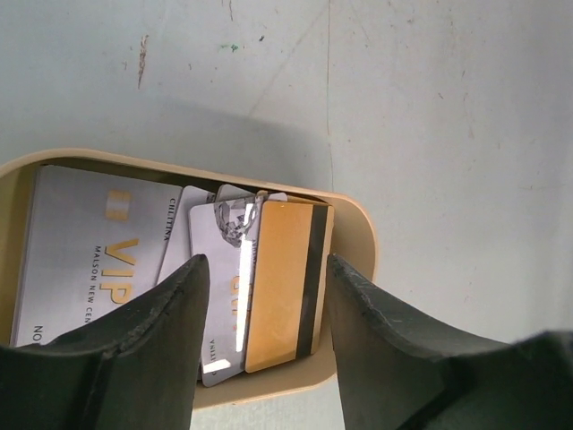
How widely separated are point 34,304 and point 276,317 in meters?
0.109

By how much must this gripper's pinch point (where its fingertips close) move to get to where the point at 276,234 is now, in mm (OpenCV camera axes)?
(3, -9, 42)

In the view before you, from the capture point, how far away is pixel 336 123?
0.246 m

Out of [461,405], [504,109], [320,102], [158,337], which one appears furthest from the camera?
[504,109]

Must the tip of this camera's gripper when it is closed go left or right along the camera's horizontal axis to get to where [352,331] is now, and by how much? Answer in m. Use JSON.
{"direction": "right", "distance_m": 0.025}

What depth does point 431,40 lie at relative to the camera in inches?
11.53

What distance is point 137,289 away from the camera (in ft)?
0.505

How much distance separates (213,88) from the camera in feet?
0.638

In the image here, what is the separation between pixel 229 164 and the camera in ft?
0.672

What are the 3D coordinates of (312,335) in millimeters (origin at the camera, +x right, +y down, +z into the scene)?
(15, 68, 216)

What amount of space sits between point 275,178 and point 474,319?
0.906 feet

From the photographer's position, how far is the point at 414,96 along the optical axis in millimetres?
289

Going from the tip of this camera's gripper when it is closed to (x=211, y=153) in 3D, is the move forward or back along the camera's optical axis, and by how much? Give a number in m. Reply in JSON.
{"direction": "forward", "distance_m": 0.049}

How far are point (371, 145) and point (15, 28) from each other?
206 millimetres

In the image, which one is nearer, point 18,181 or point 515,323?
point 18,181

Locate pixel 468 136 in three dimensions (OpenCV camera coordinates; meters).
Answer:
(0.157, -0.068, 0.338)

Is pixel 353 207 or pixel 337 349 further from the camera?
pixel 353 207

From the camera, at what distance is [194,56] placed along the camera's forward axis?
18.7 cm

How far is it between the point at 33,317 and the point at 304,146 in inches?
6.40

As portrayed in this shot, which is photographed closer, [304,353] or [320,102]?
[304,353]

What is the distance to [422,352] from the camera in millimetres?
56

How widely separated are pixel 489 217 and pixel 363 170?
0.599 ft

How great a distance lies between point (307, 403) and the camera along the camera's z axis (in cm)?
26.1

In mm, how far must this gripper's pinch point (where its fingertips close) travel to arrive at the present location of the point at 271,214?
42

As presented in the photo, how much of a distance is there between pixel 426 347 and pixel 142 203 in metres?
0.122

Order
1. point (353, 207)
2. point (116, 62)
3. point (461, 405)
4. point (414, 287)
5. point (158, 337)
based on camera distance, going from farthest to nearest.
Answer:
1. point (414, 287)
2. point (353, 207)
3. point (116, 62)
4. point (158, 337)
5. point (461, 405)

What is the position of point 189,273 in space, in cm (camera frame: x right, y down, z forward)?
(-3.0, 1.8, 11.7)
